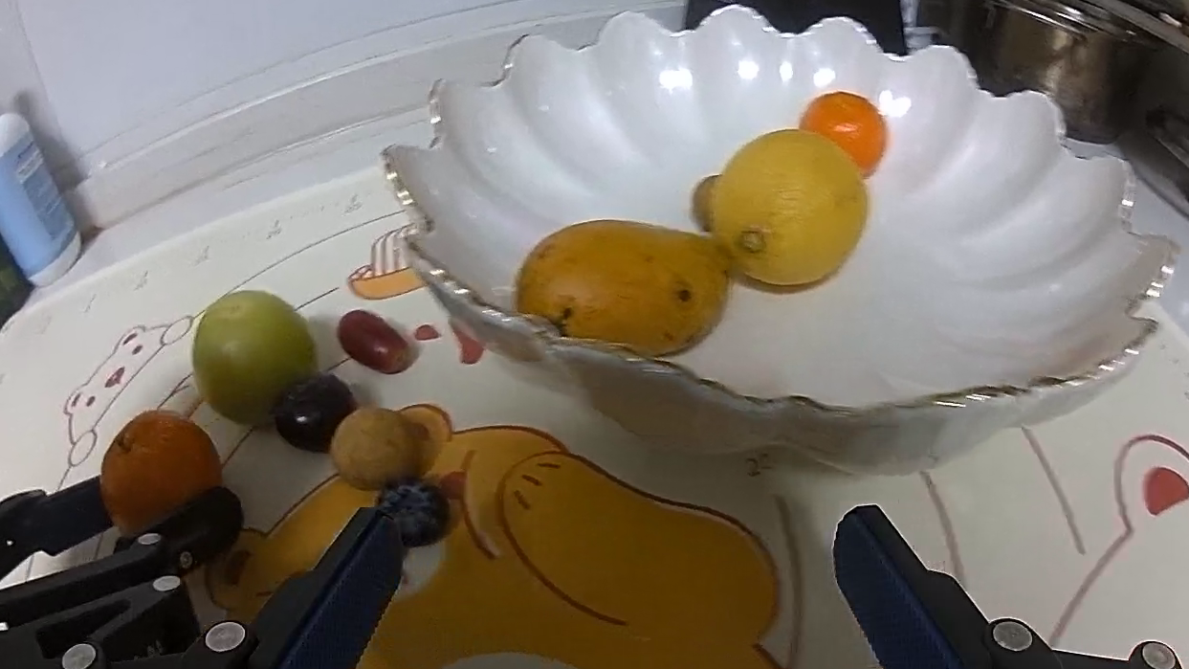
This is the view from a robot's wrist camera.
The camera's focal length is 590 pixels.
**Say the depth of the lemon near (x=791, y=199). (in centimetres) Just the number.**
17.9

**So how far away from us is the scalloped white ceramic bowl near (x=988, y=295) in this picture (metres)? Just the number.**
0.202

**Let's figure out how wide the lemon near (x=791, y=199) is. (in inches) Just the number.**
2.0

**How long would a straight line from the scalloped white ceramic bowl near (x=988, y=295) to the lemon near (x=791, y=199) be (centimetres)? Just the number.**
9.9

